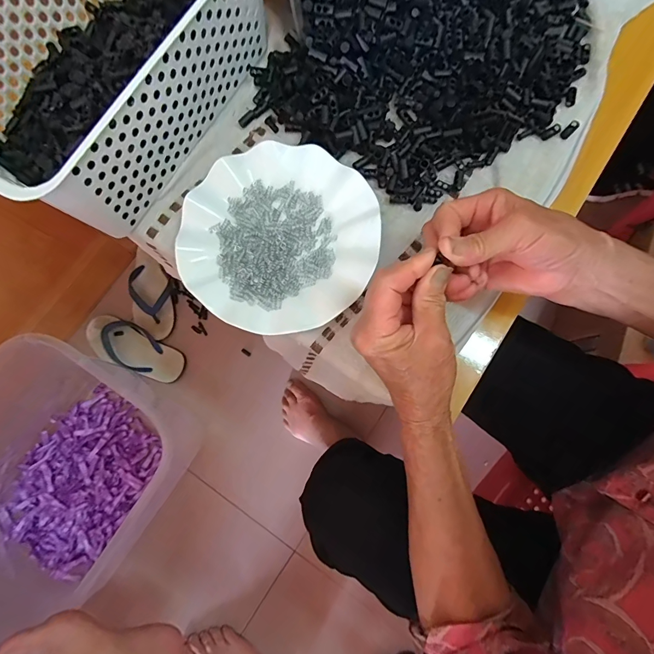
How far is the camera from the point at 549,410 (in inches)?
17.16

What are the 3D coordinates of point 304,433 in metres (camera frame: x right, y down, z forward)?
(-0.048, 0.224, 0.790)

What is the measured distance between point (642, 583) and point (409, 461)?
0.155m

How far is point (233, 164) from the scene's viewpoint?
367 millimetres

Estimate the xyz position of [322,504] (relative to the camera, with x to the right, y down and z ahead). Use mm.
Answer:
(-5, 183, 387)

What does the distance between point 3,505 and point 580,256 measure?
1.063 m

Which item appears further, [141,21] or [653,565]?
[141,21]

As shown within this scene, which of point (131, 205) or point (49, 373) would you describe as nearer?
point (131, 205)

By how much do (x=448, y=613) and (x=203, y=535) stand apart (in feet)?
2.063

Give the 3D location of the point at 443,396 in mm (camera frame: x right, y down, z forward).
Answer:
(88, 52, 283)

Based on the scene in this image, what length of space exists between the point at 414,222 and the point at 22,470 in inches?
35.75

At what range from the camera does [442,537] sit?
0.291 m

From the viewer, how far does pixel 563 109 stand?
38.4 cm

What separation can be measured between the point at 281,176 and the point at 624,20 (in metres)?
0.411

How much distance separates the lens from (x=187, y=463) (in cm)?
80.2

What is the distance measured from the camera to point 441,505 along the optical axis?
0.293 m

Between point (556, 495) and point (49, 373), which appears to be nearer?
point (556, 495)

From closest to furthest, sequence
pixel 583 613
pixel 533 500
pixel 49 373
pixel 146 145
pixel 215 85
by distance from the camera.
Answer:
pixel 583 613, pixel 146 145, pixel 215 85, pixel 533 500, pixel 49 373

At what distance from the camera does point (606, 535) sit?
0.953ft

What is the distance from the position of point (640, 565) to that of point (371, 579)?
21.6 cm

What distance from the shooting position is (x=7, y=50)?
355mm

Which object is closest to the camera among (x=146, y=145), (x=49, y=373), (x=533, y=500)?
(x=146, y=145)

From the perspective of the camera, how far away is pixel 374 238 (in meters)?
0.342
